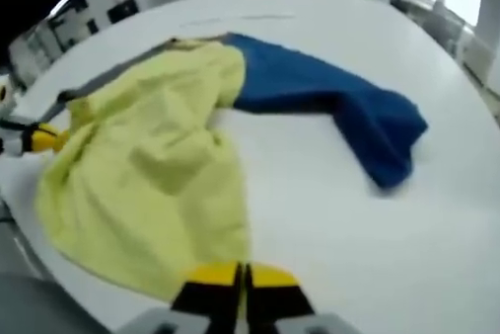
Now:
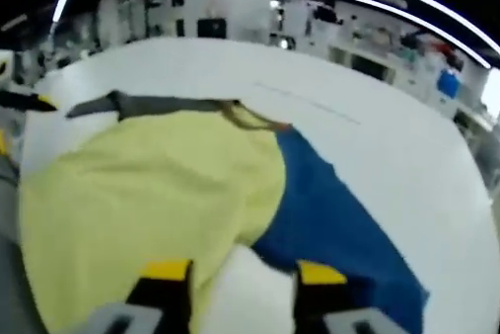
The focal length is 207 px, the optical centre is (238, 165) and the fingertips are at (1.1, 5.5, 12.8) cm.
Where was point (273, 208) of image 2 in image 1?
[241, 77]
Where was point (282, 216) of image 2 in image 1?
[251, 81]
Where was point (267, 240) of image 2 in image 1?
[246, 97]
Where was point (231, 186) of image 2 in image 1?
[201, 77]
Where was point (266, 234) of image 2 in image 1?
[242, 95]
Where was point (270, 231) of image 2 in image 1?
[246, 90]
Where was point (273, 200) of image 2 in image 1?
[239, 73]
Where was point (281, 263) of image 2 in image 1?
[267, 109]
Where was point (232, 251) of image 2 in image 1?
[217, 112]
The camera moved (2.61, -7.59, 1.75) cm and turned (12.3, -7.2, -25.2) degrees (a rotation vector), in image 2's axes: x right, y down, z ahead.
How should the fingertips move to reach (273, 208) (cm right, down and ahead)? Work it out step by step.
In image 1: (241, 77)
Lens distortion: too large to triangulate
Estimated depth ≈ 20.6 cm
Right of the camera = (x − centre x) × depth ÷ focal length = (273 − 238) × 20.6 ÷ 207 = 3.5 cm
Down from the camera = (y − centre y) × depth ÷ focal length = (208 − 165) × 20.6 ÷ 207 = 4.3 cm
Offset = (right, down, depth) − fingertips = (3.5, 4.3, 20.6) − (1.1, 5.5, 12.8) = (2.4, -1.2, 7.8) cm
Between the fingers? no
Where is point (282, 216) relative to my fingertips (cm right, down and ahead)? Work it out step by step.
In image 1: (251, 81)
Lens distortion: too large to triangulate
Estimated depth ≈ 20.0 cm
Right of the camera ≈ 4.4 cm
Down from the camera ≈ 5.1 cm
Offset = (right, down, depth) − fingertips = (4.4, 5.1, 20.0) − (1.1, 5.5, 12.8) = (3.3, -0.4, 7.2) cm
Between the fingers? no
